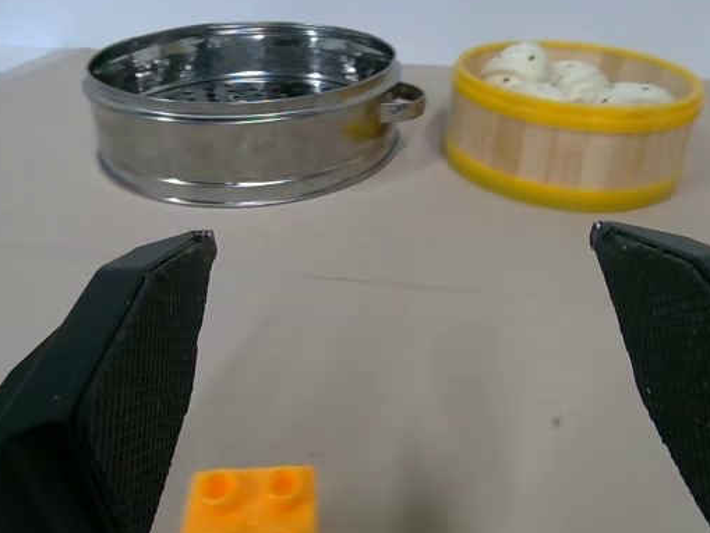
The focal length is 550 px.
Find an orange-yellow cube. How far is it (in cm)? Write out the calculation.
Position in the image: (242, 508)
Edge pixels: (186, 507), (314, 507)
Apparent span = 314 − 186 = 128 px
Physical span ≈ 3.5 cm
Distance from the camera = focal length × physical span / apparent span = 550 × 3.5 / 128 = 15.0 cm
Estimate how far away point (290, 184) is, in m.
0.35
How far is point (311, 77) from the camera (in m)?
0.47
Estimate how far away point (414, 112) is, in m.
0.39
